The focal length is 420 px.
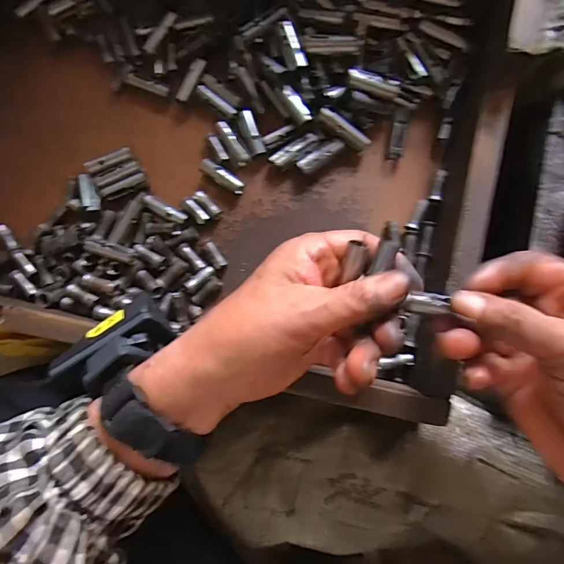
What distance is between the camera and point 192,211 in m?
0.325

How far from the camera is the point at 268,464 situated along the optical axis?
1.021ft

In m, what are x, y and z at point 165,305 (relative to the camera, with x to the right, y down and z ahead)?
(-0.087, 0.017, 0.310)

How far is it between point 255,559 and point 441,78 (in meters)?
0.555

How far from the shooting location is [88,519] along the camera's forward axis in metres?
0.212

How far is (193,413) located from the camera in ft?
0.740

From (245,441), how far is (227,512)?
52 mm

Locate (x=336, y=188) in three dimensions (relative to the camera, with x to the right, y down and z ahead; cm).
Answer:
(4.3, -7.4, 33.2)

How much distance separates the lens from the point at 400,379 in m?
0.305

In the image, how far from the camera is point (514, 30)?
0.250 metres

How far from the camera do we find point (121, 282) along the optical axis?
0.310 meters

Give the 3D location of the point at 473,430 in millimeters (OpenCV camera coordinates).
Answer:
(137, 106, 298)

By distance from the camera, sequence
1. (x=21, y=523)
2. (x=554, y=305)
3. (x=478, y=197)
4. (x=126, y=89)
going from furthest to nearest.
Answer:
(x=126, y=89) → (x=478, y=197) → (x=554, y=305) → (x=21, y=523)

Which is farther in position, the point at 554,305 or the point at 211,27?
the point at 211,27

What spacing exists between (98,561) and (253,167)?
28.0cm

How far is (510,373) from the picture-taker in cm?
22.8

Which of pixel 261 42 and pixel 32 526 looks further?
pixel 261 42

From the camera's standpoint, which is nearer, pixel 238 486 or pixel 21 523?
pixel 21 523

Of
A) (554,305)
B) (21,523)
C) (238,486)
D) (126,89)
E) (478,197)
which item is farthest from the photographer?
(126,89)

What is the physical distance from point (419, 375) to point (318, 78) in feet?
0.744

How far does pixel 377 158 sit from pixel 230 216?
0.411 feet

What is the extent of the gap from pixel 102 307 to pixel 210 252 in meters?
0.088

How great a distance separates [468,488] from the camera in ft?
0.944
